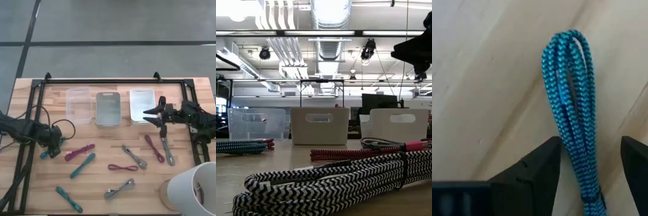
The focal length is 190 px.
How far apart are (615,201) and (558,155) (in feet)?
0.21

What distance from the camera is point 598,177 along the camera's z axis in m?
0.11

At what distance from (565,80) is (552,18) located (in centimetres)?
4.4

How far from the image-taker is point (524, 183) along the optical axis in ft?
0.20

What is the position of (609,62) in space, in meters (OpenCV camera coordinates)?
(0.046, -0.030, 0.123)

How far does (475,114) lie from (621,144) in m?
0.09

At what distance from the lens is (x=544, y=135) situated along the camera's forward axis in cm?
12.3

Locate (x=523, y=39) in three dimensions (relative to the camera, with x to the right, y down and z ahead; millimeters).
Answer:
(-9, -42, 123)

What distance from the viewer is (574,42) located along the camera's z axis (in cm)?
10.3

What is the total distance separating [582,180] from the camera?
4.37 inches

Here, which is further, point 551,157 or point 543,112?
point 543,112

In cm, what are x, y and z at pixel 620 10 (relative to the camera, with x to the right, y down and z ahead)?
(5.3, -6.5, 12.2)

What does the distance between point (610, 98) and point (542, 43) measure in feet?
0.18

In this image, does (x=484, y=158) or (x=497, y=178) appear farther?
(x=484, y=158)

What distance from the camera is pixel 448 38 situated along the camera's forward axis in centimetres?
11.8

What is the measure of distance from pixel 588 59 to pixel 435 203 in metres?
0.10

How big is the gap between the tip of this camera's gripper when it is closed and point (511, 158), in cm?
5.0

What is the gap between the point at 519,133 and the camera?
0.12 m

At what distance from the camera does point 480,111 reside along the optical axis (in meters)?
0.12

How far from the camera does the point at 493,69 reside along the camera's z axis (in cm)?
12.1

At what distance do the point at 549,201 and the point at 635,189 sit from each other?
3.9cm

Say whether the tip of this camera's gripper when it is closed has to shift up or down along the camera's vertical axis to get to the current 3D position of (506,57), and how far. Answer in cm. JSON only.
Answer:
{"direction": "up", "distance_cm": 5.1}

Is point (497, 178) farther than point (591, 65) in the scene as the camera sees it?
No

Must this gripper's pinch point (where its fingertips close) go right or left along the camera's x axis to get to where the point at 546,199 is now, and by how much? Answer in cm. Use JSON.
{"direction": "left", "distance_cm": 2.6}

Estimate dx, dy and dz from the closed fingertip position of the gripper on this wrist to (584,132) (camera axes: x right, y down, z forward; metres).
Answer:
(-0.003, -0.006, 0.002)
